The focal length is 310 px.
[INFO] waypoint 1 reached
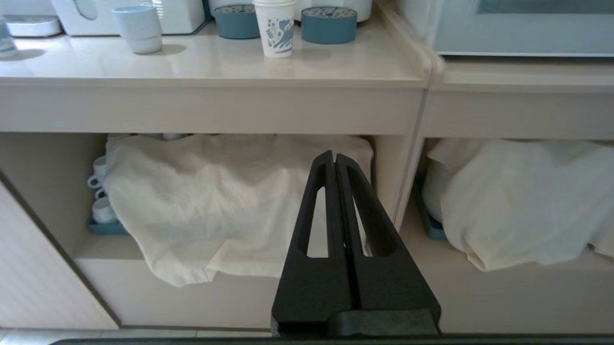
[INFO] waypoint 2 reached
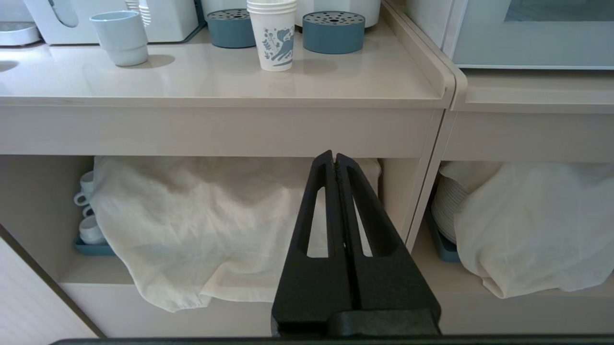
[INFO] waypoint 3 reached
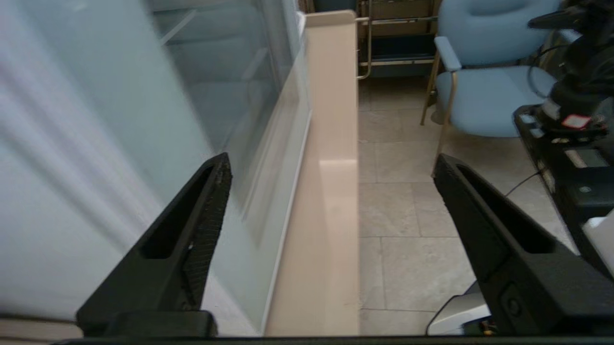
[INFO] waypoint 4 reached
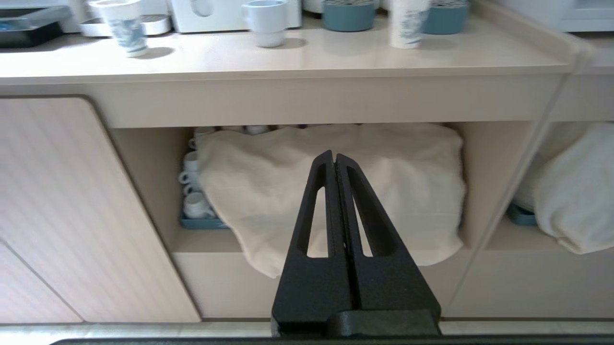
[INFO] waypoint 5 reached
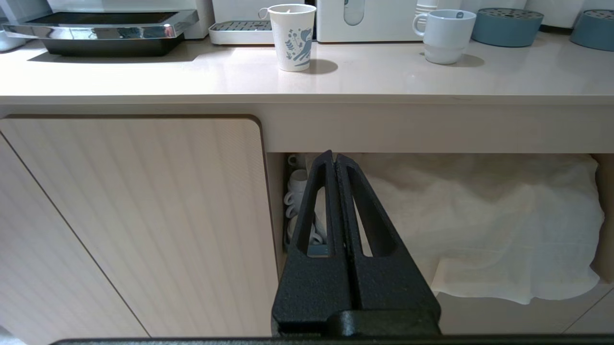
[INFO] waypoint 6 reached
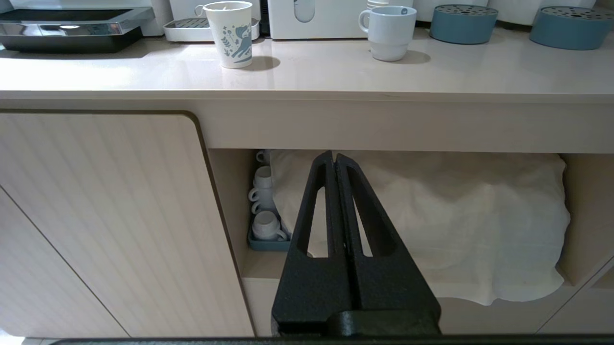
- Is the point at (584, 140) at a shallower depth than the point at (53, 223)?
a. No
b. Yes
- b.
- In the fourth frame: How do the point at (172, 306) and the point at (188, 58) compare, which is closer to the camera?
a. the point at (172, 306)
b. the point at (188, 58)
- b.
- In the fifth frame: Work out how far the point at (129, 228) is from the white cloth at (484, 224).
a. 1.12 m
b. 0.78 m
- b.
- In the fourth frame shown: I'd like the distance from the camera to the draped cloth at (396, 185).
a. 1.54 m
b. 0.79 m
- b.
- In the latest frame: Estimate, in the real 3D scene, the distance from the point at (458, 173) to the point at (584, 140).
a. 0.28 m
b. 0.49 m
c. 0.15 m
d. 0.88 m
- a.
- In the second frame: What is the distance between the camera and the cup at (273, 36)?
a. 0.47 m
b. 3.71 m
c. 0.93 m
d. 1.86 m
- a.
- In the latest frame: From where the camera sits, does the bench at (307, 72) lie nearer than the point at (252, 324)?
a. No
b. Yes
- b.
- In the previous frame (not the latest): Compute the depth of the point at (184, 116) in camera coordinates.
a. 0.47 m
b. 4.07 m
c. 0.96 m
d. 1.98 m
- a.
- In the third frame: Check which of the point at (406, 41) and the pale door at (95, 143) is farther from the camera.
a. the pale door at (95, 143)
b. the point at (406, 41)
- b.
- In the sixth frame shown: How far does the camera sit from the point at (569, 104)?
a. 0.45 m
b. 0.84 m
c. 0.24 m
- a.
